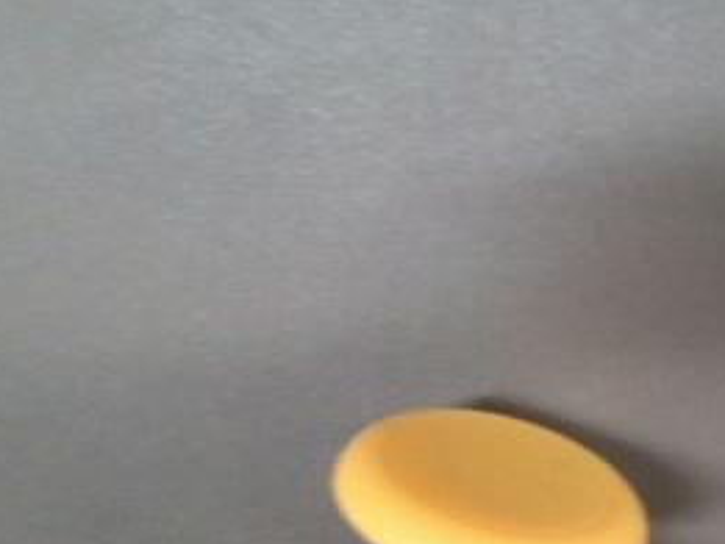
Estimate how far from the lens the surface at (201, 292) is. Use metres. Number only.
0.168
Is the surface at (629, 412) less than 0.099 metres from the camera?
No.
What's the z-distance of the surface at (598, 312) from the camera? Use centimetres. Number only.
14.6
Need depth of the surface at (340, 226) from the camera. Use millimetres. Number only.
158
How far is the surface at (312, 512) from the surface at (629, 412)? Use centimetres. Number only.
5.3
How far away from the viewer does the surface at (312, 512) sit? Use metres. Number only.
0.167
